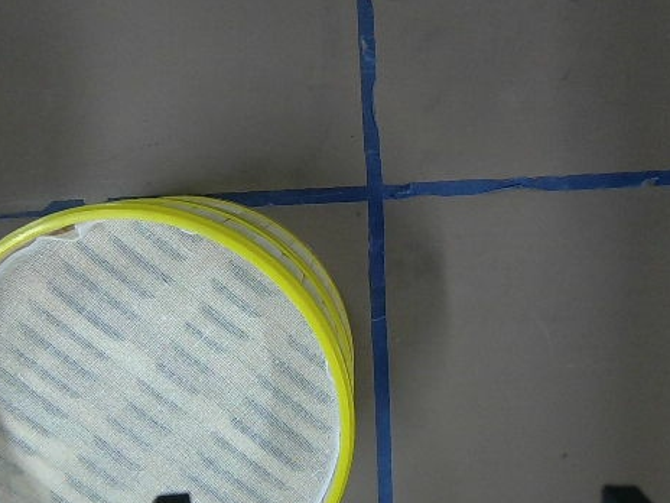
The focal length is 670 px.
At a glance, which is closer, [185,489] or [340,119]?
[185,489]

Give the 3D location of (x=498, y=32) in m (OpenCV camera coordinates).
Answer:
(0.102, -0.136, 0.419)

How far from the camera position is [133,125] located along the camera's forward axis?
431 mm

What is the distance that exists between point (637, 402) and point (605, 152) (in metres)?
0.170

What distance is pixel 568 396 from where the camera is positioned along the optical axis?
1.477ft

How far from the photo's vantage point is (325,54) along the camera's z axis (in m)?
0.423

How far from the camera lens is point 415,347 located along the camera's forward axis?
0.447 m

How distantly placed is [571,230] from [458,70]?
0.126 meters

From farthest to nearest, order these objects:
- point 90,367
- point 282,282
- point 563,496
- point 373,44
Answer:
point 563,496 > point 373,44 > point 90,367 > point 282,282

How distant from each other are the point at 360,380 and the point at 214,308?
0.136m

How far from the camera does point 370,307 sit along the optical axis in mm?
444

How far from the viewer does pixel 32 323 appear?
0.359 metres

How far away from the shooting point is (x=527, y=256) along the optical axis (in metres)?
0.438

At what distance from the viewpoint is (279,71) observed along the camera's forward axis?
42.5cm

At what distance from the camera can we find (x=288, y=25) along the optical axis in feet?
1.382

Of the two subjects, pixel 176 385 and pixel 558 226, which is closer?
pixel 176 385

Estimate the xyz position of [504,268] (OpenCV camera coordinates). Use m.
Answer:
(0.111, 0.011, 0.439)

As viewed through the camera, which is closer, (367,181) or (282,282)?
(282,282)

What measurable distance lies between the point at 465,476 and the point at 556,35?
11.65 inches

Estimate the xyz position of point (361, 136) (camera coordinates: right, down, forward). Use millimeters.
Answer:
(17, -73, 429)

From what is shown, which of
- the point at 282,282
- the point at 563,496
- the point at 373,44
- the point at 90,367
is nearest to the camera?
the point at 282,282

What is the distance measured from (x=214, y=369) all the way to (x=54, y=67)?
22.1 centimetres

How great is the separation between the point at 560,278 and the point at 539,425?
0.102m
